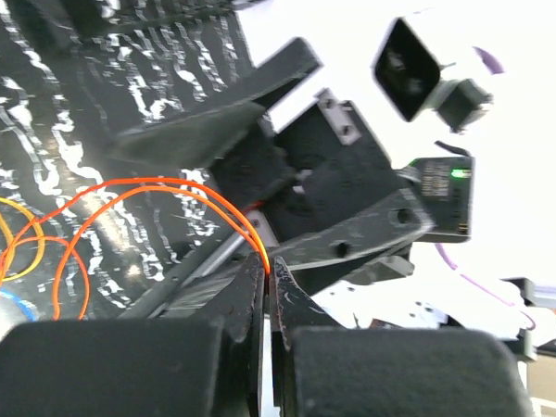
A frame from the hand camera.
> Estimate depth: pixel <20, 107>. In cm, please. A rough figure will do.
Estimated at 36 cm.
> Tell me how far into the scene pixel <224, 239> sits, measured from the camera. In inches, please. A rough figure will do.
It's about 25 in away.
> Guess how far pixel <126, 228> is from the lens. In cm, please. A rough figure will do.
Maybe 46 cm.
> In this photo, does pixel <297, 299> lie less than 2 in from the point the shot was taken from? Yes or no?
No.
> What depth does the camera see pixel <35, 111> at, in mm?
Around 374 mm.
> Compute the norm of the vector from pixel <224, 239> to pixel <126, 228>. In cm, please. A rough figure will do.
About 20 cm apart.
